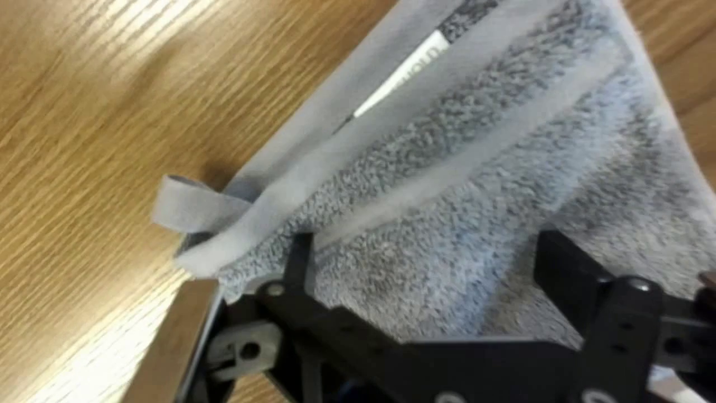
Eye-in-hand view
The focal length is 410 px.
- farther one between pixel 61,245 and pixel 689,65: Pixel 61,245
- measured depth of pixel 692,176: 146 mm
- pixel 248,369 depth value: 115 mm
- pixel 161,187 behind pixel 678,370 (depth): 30 mm
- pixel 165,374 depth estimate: 83 mm
